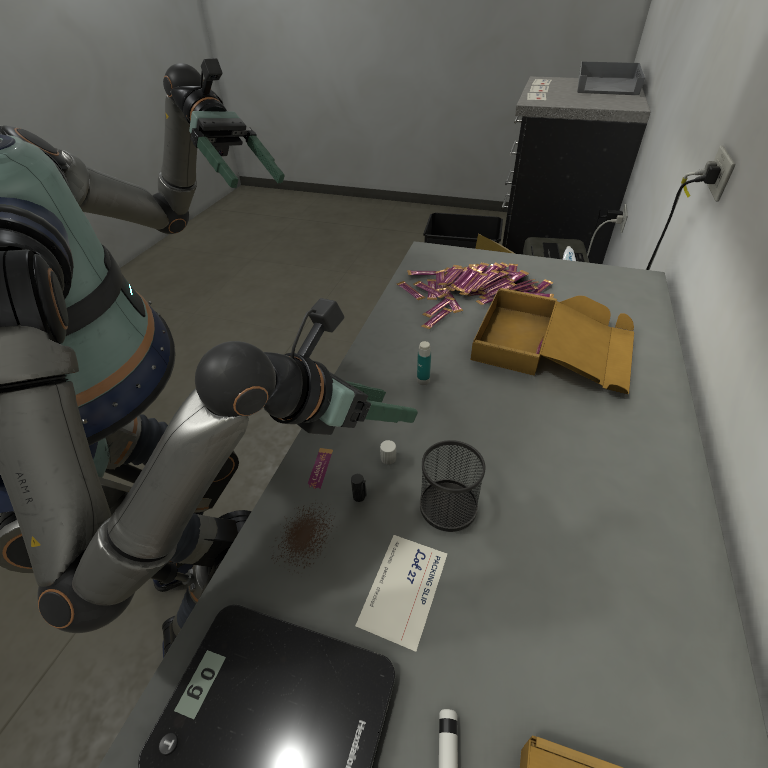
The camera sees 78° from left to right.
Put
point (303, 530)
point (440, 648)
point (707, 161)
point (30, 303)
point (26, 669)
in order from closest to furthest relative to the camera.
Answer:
point (30, 303)
point (440, 648)
point (303, 530)
point (707, 161)
point (26, 669)

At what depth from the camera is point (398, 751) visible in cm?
47.1

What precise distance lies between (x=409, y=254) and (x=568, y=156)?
1176mm

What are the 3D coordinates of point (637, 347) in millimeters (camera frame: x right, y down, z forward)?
(501, -72, 933)

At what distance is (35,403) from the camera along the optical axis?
1.451ft

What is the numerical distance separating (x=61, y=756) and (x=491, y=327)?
53.90 inches

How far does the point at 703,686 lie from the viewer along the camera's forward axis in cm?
50.6

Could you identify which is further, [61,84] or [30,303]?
[61,84]

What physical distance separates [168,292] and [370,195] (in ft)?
5.431

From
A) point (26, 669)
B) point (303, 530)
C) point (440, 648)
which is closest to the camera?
point (440, 648)

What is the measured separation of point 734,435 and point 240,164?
149.19 inches

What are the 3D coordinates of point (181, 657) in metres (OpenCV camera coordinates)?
(-0.231, 0.312, 0.539)

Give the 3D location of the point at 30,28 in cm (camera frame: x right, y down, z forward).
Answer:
(-155.5, -156.4, 207.6)

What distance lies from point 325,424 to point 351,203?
321.9 cm

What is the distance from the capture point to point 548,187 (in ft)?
6.780

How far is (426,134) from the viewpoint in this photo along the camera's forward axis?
10.096ft

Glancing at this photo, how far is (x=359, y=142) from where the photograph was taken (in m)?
3.243

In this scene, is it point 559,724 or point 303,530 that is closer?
point 559,724

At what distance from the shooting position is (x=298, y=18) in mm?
2873

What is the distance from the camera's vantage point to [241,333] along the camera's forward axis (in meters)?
2.270

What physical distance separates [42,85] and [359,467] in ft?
8.474

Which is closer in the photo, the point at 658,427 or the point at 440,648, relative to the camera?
the point at 440,648

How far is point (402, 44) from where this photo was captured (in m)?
2.795
